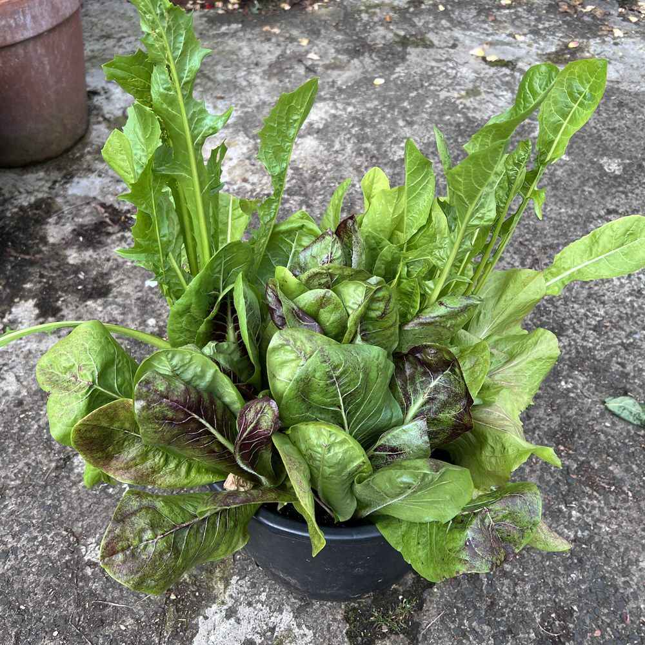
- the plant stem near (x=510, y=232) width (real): 0.7 cm
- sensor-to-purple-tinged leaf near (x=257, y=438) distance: 91.4 cm
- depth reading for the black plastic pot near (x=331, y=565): 105.9 cm
